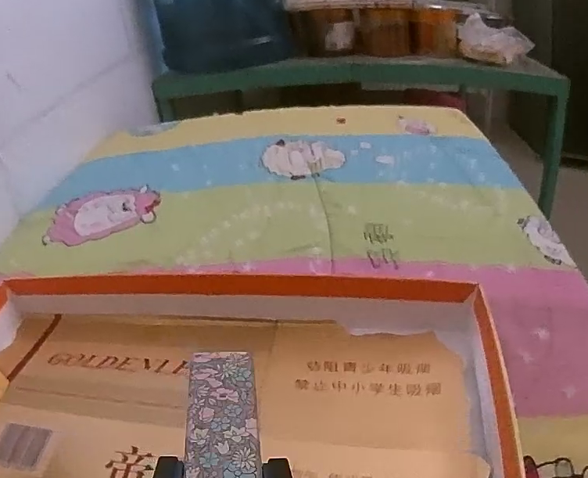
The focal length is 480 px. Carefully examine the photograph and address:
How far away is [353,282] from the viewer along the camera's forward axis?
0.848ft

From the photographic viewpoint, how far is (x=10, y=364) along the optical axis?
25.6cm

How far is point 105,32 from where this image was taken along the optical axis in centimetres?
69.2

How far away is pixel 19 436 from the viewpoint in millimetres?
203

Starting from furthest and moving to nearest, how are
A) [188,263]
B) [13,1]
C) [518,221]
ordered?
[13,1]
[518,221]
[188,263]

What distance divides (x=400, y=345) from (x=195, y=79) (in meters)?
0.77

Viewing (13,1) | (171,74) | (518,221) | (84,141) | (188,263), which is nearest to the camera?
(188,263)

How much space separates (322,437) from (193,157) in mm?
390

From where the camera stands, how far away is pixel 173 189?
45.4cm

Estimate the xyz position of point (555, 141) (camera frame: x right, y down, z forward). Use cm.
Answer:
(54.1, -22.6, 88.6)

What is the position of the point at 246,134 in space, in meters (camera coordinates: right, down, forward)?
(-0.054, -0.128, 0.573)

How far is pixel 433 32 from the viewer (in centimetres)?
89.0

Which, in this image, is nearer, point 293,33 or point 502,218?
point 502,218

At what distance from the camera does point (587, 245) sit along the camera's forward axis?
51.09 inches

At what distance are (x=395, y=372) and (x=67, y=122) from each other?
1.754 ft

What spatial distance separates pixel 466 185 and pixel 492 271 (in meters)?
0.14

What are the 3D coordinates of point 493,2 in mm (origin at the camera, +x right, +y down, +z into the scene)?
(823, -994, 1683)

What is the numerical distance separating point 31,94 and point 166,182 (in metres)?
0.22

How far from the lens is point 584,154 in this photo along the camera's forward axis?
1.77m

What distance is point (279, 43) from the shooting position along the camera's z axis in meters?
0.90

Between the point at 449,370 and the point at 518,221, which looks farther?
the point at 518,221

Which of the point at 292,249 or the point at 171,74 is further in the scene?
the point at 171,74

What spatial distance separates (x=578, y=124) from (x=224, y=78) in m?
1.54
